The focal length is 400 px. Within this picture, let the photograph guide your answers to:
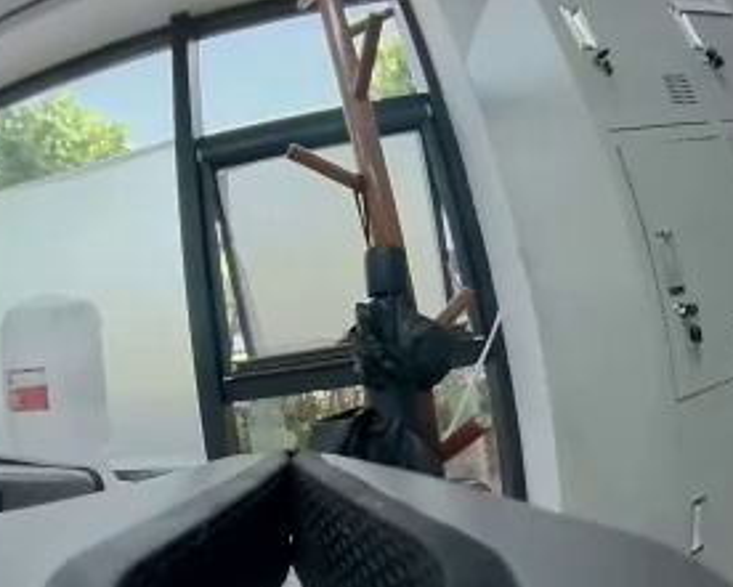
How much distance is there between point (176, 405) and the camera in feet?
4.085

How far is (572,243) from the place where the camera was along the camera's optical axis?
2.508ft

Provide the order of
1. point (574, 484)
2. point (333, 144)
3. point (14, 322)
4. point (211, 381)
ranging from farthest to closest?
point (333, 144) → point (211, 381) → point (574, 484) → point (14, 322)

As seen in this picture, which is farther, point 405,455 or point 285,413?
point 285,413

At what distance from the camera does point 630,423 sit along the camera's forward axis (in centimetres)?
65.7

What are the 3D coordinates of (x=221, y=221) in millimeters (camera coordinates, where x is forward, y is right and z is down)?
(1334, -508, -250)

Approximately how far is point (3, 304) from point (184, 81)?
46.91 inches

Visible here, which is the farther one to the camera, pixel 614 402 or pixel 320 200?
pixel 320 200

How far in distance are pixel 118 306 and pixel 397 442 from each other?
131.9 cm

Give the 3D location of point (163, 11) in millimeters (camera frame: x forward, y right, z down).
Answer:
(1274, -807, -1160)

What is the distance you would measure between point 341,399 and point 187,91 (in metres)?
1.246

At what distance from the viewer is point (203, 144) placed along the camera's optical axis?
1.261 m

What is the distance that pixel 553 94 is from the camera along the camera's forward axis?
0.690m

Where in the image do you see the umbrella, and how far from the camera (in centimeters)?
(399, 351), 33.2 centimeters

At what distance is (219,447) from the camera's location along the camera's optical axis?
1.174m

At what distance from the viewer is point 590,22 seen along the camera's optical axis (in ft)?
2.077

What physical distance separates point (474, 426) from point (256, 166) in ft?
4.184

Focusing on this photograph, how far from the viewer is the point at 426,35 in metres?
1.285
